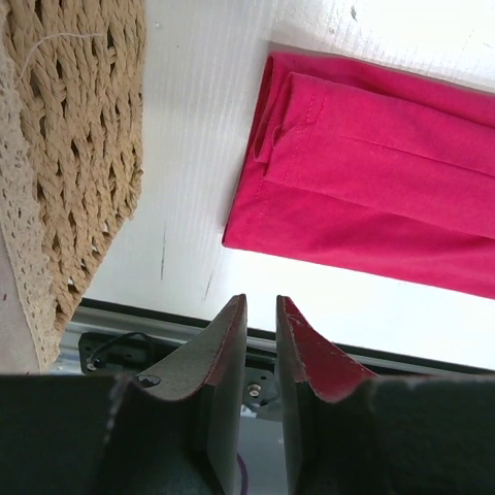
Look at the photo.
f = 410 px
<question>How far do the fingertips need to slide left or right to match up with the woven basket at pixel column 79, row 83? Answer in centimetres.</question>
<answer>left: 7.0 centimetres</answer>
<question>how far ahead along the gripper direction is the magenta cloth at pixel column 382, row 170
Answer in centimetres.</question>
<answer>around 11.7 centimetres</answer>
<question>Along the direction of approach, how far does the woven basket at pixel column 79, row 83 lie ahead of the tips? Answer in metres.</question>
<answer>around 0.069 metres</answer>
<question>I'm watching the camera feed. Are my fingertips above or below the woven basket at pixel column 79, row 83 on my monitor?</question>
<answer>below</answer>
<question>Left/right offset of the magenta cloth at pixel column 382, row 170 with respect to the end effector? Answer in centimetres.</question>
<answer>right: 7.4 centimetres</answer>
